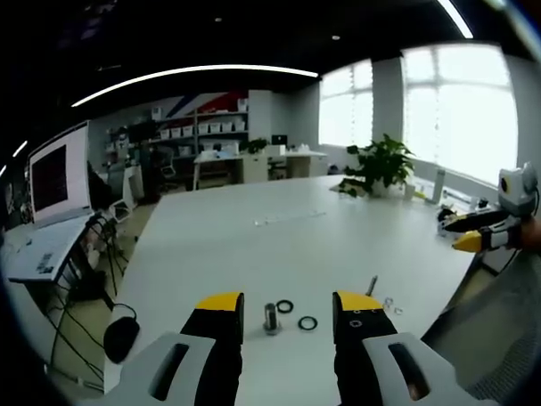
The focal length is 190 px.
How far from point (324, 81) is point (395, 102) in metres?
2.25

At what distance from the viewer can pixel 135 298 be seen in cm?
31.9

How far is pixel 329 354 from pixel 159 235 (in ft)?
2.15

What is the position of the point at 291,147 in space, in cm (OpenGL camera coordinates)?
(45.1, 120.8, -394.6)

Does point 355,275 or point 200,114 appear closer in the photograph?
point 355,275

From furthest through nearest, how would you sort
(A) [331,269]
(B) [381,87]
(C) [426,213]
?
1. (B) [381,87]
2. (C) [426,213]
3. (A) [331,269]

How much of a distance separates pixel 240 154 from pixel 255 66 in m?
2.11

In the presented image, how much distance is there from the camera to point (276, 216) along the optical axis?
747 millimetres

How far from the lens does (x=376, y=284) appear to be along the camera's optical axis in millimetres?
361

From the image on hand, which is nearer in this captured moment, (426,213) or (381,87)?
(426,213)

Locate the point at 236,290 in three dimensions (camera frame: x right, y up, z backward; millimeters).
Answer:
(-78, -193, -382)

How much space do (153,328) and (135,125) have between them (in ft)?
13.60

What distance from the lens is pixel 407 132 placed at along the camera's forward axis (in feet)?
6.68

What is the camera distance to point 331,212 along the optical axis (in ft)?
2.56

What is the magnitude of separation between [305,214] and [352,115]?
3280 mm

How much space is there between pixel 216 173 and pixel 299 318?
4902mm

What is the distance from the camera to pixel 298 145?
5175 millimetres

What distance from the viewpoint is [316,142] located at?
172.09 inches

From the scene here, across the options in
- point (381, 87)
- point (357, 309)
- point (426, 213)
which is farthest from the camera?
point (381, 87)

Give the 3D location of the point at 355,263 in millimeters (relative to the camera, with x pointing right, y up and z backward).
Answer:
(223, -160, -447)

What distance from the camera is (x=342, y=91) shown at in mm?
3243

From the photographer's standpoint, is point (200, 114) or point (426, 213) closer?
point (426, 213)

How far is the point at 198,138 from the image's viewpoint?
482.1 centimetres
